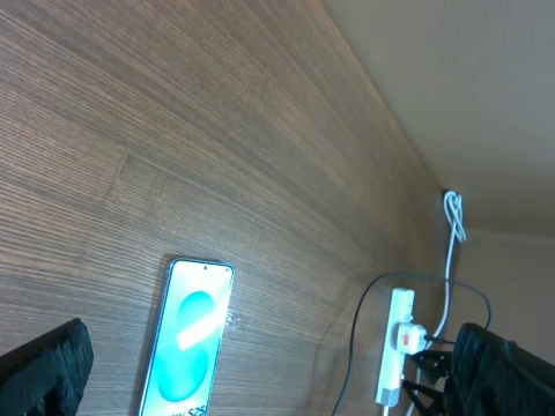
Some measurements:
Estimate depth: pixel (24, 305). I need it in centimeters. About 23.0 centimeters
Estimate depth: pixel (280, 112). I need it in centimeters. About 40.5 centimeters
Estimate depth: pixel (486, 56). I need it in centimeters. About 45.8 centimeters
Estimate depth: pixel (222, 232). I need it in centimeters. About 35.2 centimeters
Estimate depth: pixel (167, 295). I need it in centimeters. About 30.2 centimeters
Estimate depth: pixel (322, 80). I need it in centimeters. About 46.1 centimeters
